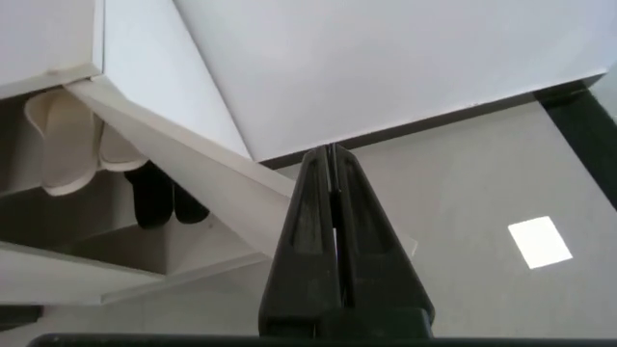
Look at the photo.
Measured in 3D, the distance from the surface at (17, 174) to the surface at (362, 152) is eight hundred twenty-nine millimetres.
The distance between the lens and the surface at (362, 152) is one thousand twenty millimetres.
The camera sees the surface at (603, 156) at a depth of nine hundred thirty millimetres.
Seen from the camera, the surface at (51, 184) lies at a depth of four hundred six millimetres.
